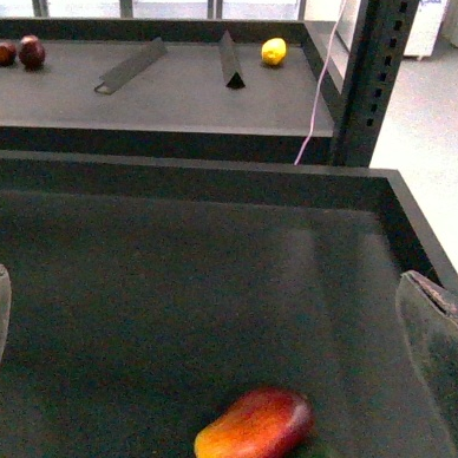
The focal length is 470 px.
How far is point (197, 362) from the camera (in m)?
0.55
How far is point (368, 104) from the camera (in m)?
0.73
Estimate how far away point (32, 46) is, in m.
1.30
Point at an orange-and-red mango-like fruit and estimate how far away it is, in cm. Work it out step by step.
Location: (255, 426)
Edges: (214, 421), (313, 421)
Span in pixels = 313 - 214 = 99 px
Actual span ≈ 9.7 cm
Depth = focal length · actual span / span in pixels = 470 · 9.7 / 99 = 46.1 cm
